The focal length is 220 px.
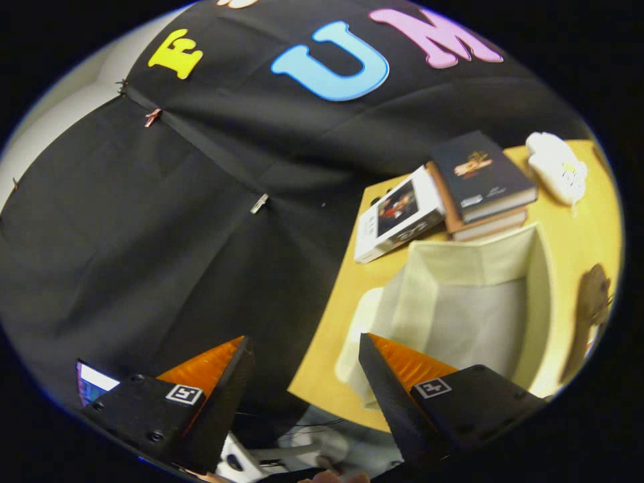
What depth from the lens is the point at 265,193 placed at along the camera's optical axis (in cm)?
95.8

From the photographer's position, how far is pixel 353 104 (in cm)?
59.5

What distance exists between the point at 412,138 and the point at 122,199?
105.8 cm

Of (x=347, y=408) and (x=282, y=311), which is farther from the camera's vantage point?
(x=282, y=311)

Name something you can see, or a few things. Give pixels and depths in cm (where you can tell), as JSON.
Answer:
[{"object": "white plush toy", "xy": [556, 166]}, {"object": "white boxed book", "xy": [397, 221], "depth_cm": 52.2}, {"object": "open cream fabric storage box", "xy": [474, 302], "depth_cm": 30.8}]

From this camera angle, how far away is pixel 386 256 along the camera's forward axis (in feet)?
1.935

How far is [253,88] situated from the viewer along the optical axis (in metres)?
0.574

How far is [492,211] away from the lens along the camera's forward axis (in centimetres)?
31.3

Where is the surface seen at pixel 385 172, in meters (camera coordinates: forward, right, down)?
(0.790, 0.248, -0.308)

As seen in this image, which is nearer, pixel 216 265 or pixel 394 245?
pixel 394 245

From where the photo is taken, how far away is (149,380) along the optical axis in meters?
0.053

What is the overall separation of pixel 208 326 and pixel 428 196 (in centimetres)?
82.9

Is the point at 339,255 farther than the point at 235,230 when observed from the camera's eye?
Yes

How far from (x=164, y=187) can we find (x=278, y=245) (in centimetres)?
56.7

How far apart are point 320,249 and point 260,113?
2.460ft

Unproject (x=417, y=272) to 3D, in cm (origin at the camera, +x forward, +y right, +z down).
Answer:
(31.4, 14.8, 5.3)

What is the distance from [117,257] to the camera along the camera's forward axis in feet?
1.624

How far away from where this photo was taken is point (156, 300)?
22.19 inches
